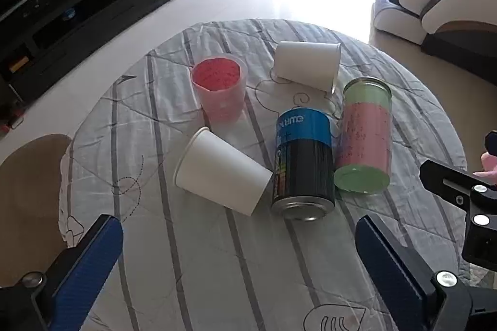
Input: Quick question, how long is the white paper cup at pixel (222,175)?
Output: 86 millimeters
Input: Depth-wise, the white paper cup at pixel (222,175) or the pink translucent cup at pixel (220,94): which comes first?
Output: the white paper cup
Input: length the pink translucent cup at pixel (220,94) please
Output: 87 millimeters
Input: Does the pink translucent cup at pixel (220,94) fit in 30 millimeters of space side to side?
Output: no
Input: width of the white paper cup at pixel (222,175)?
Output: 59 millimeters
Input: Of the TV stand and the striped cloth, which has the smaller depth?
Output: the striped cloth
